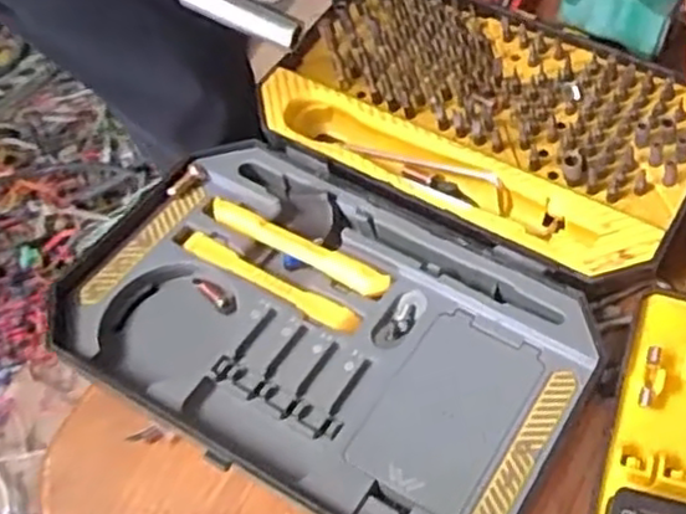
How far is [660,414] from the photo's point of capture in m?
0.24

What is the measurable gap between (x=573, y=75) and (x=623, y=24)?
0.107ft

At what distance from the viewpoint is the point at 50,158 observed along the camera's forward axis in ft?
4.54

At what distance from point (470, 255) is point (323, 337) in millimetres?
60

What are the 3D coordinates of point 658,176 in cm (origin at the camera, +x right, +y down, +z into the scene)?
(12.2, -3.1, 28.7)

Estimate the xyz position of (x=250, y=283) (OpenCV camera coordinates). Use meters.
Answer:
(-0.032, 0.009, 0.309)

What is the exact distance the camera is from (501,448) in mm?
255

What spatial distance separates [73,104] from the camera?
1433 mm

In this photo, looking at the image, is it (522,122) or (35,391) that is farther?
(35,391)

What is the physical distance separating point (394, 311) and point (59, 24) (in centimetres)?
38.3

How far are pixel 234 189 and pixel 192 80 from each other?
0.32 meters

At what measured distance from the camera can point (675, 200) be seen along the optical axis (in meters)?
0.28

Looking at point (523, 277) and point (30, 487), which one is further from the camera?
point (30, 487)

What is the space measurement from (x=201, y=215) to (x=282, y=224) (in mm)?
31

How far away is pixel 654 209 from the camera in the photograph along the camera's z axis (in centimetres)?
28.8

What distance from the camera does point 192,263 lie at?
323 mm

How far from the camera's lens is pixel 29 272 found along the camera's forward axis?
1287 mm

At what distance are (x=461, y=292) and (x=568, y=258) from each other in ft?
0.13

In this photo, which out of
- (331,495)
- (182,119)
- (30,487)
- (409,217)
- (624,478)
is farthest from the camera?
(30,487)

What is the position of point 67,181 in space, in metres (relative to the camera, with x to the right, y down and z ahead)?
(-0.410, -0.121, 1.355)

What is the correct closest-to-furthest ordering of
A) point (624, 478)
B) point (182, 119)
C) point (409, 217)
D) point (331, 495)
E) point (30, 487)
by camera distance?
point (624, 478) → point (331, 495) → point (409, 217) → point (182, 119) → point (30, 487)

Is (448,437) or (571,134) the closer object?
(448,437)

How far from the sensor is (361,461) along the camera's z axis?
0.26 meters
